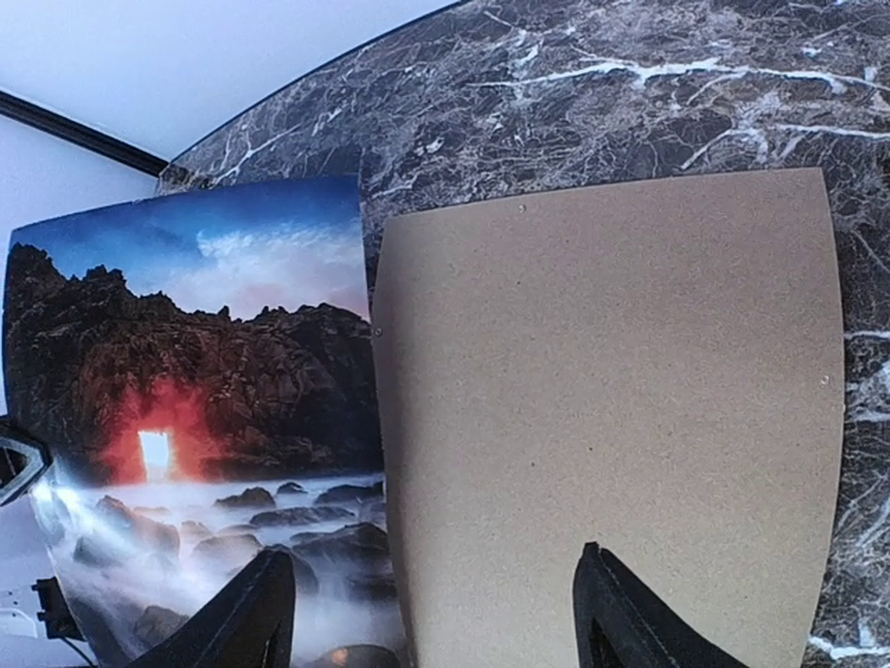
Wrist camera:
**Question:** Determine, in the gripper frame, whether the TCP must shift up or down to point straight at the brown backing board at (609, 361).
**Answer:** down

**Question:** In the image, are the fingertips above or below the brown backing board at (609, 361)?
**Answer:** below

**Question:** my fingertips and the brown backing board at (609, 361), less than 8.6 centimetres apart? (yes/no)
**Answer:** no

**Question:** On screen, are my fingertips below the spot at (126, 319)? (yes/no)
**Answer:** yes

